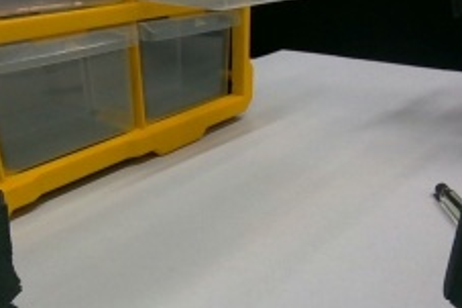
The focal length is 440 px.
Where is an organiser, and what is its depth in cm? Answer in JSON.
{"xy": [55, 80], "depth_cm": 29.4}
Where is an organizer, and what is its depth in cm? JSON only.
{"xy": [3, 100], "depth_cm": 27.2}
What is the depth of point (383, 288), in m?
0.22
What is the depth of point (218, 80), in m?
0.42
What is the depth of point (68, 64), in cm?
29.6
